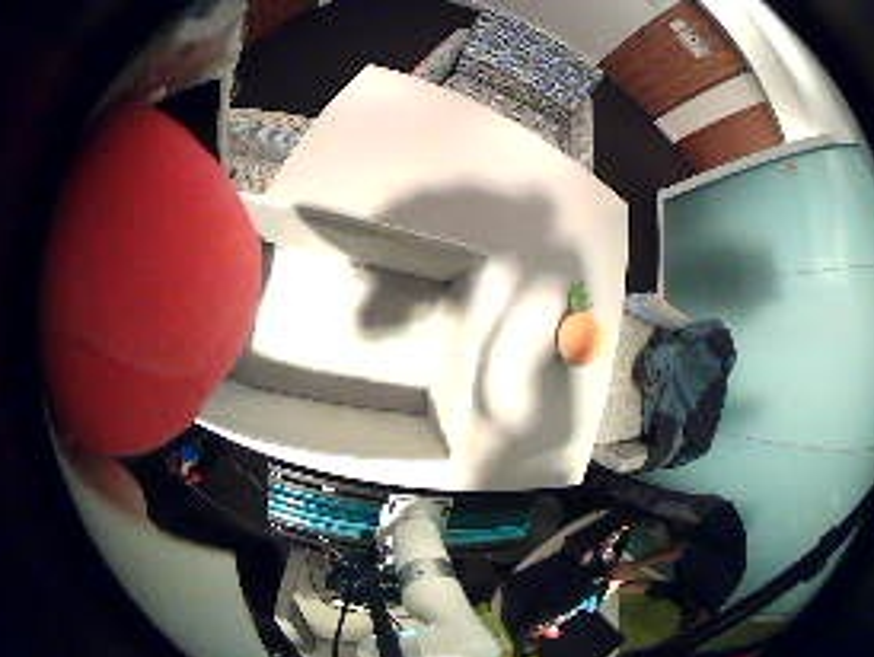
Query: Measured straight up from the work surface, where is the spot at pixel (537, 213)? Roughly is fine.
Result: 0.00m
